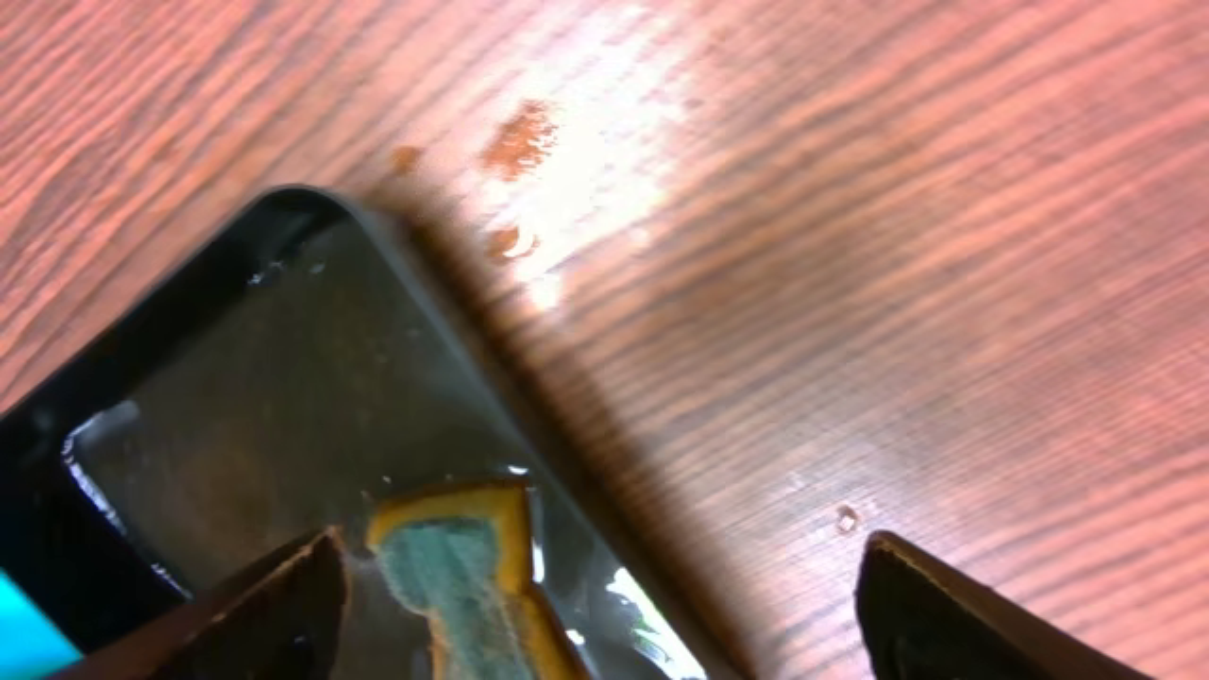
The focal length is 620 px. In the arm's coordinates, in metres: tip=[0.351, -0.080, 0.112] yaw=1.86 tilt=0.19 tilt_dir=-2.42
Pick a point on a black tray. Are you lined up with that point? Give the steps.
Black tray: pixel (295, 390)
Spot straight below the gripper: (629, 351)
Offset right in the picture: about -0.121 m
Offset up in the picture: about -0.016 m
Picture right, in the arm's axes = (cos(yaw), sin(yaw)) = (cos(1.86), sin(1.86)) = (-0.285, 0.958)
Picture up, in the arm's axes = (-sin(yaw), cos(yaw)) = (-0.958, -0.285)
Move = offset right * picture right + offset up * picture up = -0.121 * (-0.285, 0.958) + (-0.016) * (-0.958, -0.285) = (0.050, -0.111) m
New position = tip + move = (0.351, -0.080) + (0.050, -0.111) = (0.401, -0.191) m
Distance to move = sqrt(0.050^2 + (-0.111)^2) = 0.122 m
Lined up (within 0.02 m)? 0.122 >= 0.02, so no
